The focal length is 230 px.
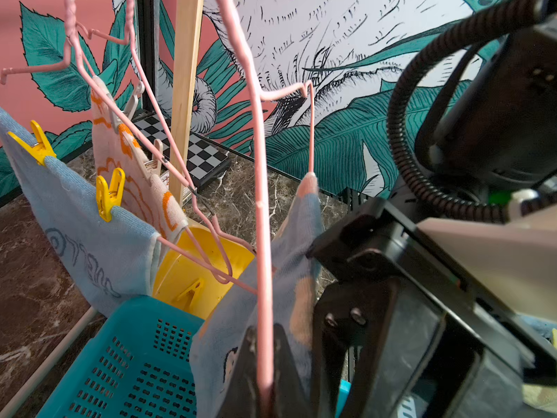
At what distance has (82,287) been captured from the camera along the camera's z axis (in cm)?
31.7

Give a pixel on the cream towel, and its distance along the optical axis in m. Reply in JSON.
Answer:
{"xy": [134, 169], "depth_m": 0.274}

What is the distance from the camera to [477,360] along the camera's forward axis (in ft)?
0.30

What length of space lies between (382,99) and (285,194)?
35.0 cm

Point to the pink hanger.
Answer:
[263,216]

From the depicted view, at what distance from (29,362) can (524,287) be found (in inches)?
19.71

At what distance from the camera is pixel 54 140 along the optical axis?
490 millimetres

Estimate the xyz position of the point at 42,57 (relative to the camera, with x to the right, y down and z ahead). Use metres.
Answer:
(-0.462, -0.277, 0.412)

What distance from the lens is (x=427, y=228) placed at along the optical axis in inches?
4.25

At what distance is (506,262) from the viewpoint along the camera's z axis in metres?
0.09

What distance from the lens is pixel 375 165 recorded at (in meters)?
0.76

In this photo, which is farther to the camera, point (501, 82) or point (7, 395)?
point (7, 395)

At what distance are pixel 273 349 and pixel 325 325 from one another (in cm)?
5.0

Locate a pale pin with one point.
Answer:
[132, 103]

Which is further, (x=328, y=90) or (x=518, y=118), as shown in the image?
(x=328, y=90)

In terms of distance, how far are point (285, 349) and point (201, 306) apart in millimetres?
389

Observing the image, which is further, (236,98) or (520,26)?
(236,98)

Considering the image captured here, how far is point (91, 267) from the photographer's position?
0.958ft

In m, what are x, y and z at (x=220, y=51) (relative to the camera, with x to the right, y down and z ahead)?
(-0.169, -0.422, 0.646)

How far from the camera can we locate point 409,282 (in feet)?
0.31

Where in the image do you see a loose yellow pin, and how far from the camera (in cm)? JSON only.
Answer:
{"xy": [192, 289], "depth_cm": 42.3}
